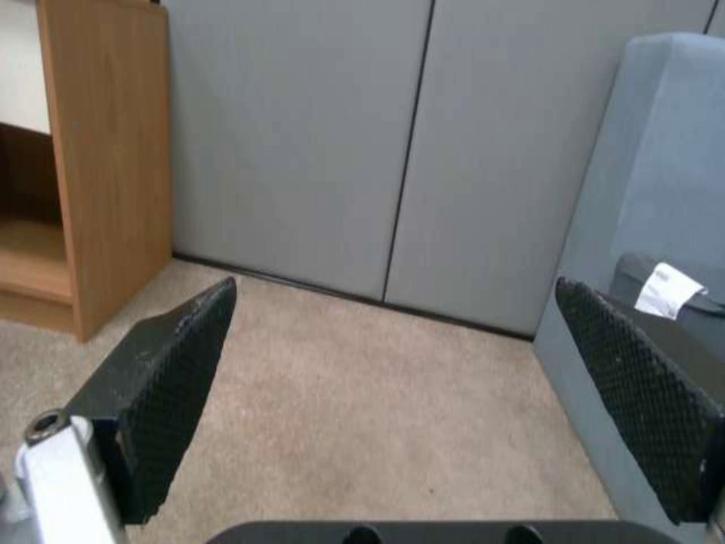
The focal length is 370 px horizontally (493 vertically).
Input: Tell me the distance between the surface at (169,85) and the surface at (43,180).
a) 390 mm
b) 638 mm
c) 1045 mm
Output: a) 390 mm
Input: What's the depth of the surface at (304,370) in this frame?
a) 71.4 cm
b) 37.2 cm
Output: a) 71.4 cm
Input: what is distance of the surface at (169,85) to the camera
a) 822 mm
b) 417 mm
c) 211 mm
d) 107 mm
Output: a) 822 mm
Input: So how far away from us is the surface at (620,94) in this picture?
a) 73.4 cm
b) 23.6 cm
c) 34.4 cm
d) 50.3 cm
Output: a) 73.4 cm
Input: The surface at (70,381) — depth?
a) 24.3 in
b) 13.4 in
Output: a) 24.3 in
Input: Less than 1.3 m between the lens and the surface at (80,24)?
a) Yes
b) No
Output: a) Yes
